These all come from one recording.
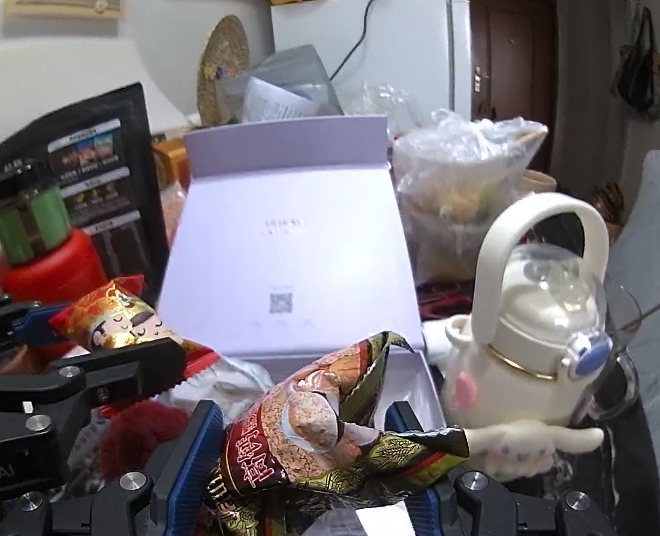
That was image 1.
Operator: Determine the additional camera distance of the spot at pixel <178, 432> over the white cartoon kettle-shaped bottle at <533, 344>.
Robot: Approximately 3.7 cm
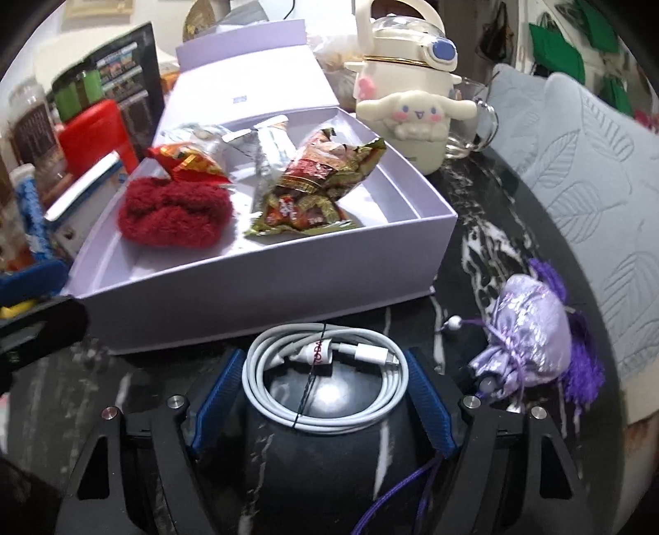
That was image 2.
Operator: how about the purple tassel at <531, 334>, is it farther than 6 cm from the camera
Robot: Yes
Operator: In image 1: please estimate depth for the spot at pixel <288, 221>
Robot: Approximately 35.0 cm
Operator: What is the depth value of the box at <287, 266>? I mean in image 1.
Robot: Approximately 31.8 cm
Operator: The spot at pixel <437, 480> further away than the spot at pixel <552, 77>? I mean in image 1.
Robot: No
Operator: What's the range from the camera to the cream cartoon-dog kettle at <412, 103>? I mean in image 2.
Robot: Approximately 15.0 cm
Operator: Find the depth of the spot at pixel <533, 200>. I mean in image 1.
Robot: Approximately 16.4 cm
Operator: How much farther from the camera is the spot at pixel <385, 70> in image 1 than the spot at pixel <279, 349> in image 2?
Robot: 71.2 cm
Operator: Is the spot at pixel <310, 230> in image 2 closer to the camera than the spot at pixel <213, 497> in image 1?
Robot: No
